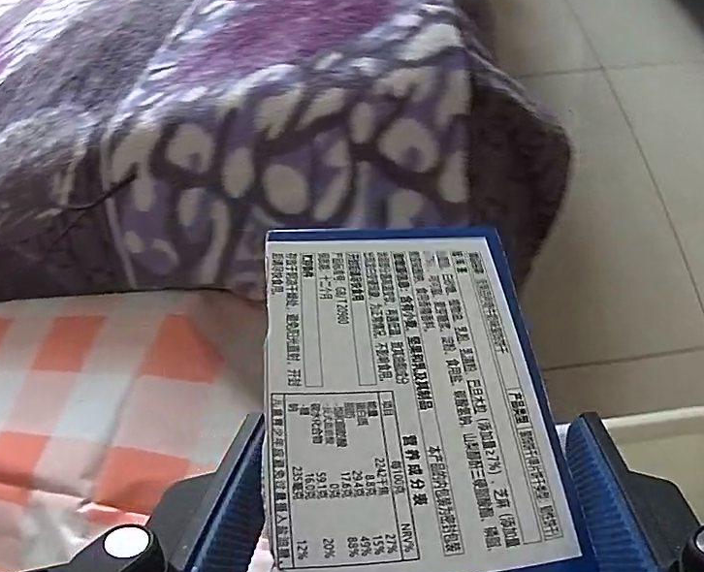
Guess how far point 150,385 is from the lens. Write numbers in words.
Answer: Thirty-eight centimetres
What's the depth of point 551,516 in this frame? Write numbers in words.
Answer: Ten centimetres
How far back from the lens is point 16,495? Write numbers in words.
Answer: Thirty-four centimetres
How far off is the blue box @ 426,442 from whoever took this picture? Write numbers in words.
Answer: Ten centimetres
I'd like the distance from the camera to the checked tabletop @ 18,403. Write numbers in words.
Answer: Thirty-nine centimetres
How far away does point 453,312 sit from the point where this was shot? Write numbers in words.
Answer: Twelve centimetres
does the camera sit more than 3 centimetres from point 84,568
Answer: Yes
